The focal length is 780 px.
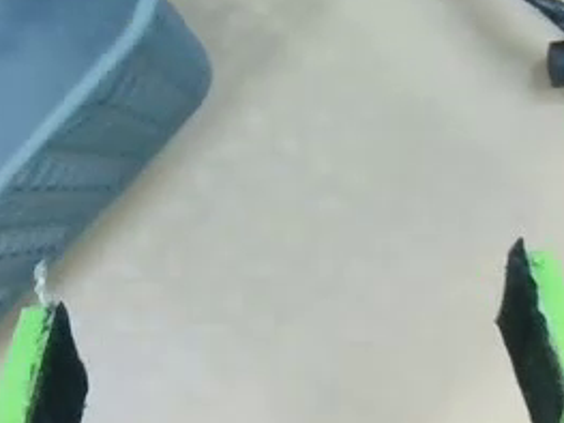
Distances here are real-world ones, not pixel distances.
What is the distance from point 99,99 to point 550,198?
7.35 inches

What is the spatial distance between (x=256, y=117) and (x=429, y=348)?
0.117 m

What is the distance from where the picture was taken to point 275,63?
313mm

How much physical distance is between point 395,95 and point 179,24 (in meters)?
0.103

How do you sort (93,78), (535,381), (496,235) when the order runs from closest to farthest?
(535,381)
(93,78)
(496,235)

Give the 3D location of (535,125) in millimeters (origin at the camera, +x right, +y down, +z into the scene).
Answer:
(102, -32, 301)

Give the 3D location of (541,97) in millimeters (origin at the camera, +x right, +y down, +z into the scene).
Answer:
(105, -43, 301)

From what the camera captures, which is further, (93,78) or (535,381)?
(93,78)

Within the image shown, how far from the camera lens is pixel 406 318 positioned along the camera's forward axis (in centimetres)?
30.8

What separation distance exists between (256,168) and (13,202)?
4.75 inches

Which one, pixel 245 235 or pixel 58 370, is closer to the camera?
pixel 58 370

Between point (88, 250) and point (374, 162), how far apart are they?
0.408ft

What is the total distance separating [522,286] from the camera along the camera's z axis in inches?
5.39

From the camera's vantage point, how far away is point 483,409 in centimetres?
30.5

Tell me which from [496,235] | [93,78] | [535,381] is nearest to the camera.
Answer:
[535,381]

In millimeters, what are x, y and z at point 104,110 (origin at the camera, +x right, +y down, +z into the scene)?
(-50, -28, 214)

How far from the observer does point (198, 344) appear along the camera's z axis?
0.318 m

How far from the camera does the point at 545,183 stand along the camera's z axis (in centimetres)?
30.1

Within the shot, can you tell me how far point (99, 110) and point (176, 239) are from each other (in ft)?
0.374

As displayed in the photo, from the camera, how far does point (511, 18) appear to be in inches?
11.88

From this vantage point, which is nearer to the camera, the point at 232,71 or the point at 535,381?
the point at 535,381

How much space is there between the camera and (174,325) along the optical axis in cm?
31.9

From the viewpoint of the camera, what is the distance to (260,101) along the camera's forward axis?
314 mm
